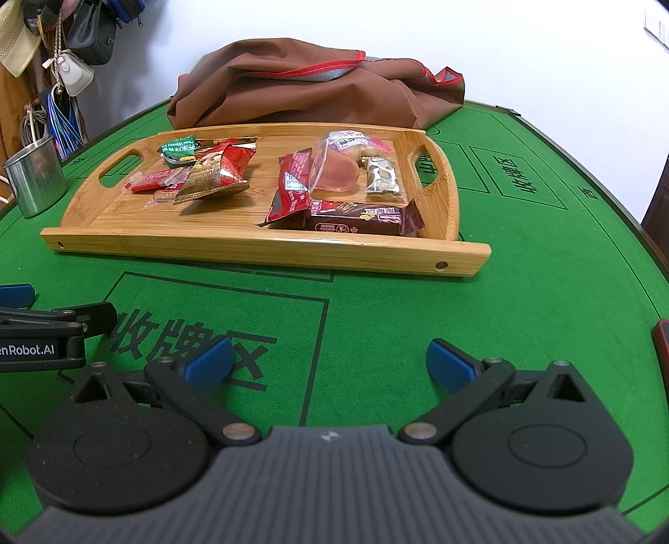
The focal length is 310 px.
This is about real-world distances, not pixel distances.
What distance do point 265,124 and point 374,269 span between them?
10.98 inches

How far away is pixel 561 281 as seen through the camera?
20.0cm

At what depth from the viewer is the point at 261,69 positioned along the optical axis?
32.6cm

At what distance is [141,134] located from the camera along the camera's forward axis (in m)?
0.49

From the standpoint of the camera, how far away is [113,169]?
1.192 ft

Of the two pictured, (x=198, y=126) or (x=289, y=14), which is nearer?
(x=198, y=126)

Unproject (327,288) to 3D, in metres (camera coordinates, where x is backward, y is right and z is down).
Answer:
(-0.194, -0.002, 0.013)

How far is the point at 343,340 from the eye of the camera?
166 millimetres

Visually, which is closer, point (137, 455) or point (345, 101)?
point (137, 455)

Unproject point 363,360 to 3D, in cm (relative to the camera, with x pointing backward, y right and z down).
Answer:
(-15.6, 1.7, 4.9)

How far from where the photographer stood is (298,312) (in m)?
0.18

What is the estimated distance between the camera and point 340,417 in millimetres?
133

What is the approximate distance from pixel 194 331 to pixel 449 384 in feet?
0.45

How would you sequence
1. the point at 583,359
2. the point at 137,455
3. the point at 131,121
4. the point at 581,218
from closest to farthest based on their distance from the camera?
the point at 137,455 < the point at 583,359 < the point at 581,218 < the point at 131,121

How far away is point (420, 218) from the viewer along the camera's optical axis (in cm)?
20.4

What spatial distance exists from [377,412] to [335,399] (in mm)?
21

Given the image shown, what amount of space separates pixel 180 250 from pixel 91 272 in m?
0.09

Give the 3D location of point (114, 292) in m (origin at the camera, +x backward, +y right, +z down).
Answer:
(-0.187, -0.156, 0.019)

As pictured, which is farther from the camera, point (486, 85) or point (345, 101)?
point (486, 85)

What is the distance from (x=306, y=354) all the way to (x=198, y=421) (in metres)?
0.10

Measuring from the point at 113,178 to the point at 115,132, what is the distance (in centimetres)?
32.8

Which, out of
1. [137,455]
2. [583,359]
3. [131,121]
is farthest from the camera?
[131,121]

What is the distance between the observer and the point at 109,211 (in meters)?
0.25
